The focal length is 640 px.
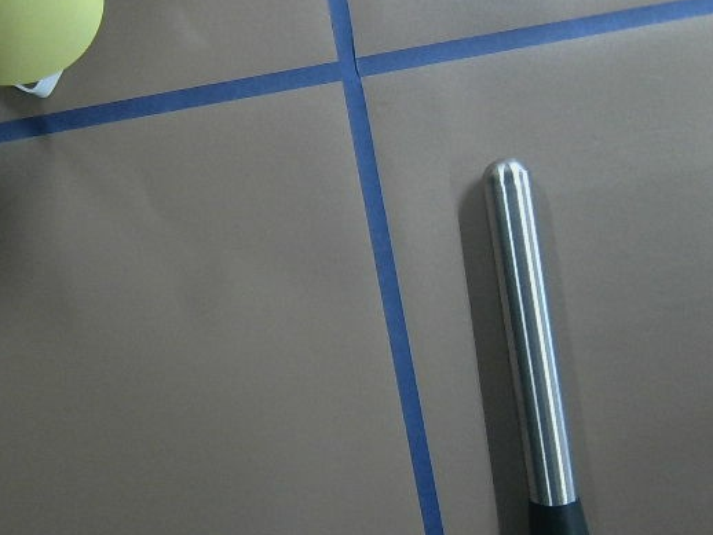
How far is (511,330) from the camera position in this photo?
0.32 m

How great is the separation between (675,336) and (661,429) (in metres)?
0.05

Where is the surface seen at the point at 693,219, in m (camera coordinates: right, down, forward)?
(0.175, -0.025, 0.337)

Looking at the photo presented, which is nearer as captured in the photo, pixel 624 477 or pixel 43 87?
pixel 43 87

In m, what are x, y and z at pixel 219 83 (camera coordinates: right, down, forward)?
(-0.069, -0.093, 0.321)

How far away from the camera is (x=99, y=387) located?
325 mm

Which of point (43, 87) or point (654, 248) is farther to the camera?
point (654, 248)

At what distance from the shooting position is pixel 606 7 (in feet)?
1.08

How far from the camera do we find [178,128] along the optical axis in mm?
321

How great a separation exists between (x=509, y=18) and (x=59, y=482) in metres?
0.33

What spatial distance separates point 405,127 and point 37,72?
6.70 inches

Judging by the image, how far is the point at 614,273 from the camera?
1.104ft

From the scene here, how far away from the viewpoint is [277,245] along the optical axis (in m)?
0.33

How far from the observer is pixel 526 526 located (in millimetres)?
341

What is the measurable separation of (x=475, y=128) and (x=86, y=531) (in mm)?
290

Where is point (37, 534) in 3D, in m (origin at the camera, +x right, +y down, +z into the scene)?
(-0.165, 0.139, 0.327)

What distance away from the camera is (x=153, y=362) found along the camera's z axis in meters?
0.33

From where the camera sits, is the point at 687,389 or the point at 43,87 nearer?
the point at 43,87

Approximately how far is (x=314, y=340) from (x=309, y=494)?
0.266 ft

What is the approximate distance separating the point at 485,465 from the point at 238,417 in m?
0.13

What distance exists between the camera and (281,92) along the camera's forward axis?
32.2 cm
